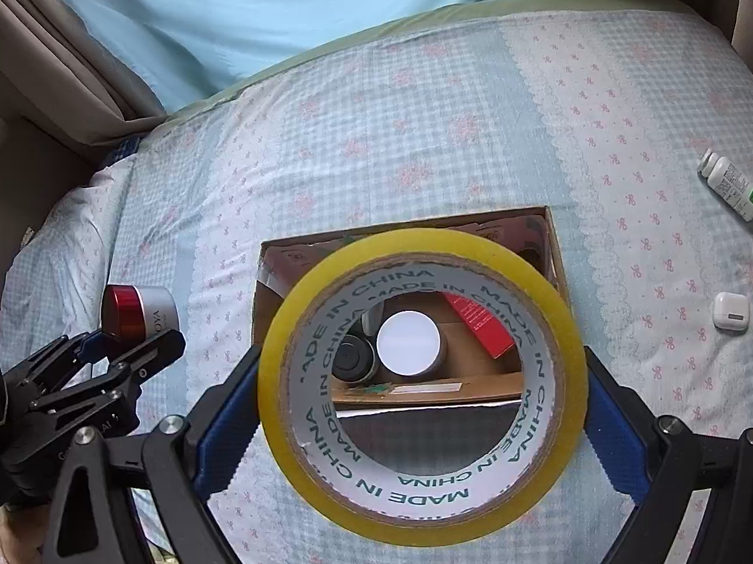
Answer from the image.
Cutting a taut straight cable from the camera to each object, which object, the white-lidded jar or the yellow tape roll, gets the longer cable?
The white-lidded jar.
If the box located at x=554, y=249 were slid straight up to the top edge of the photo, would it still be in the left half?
No.
